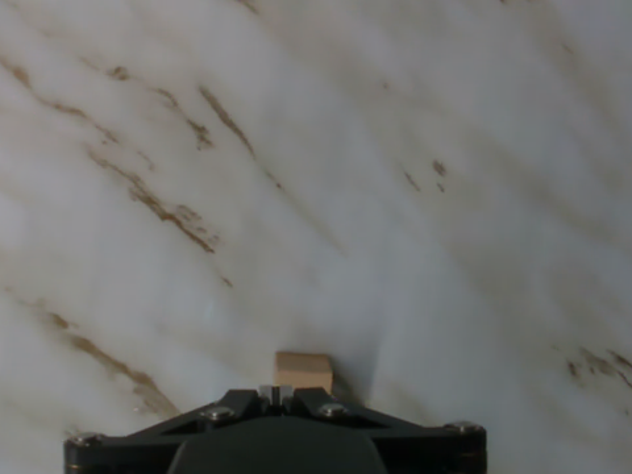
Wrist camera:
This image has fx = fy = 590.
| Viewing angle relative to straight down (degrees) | 8 |
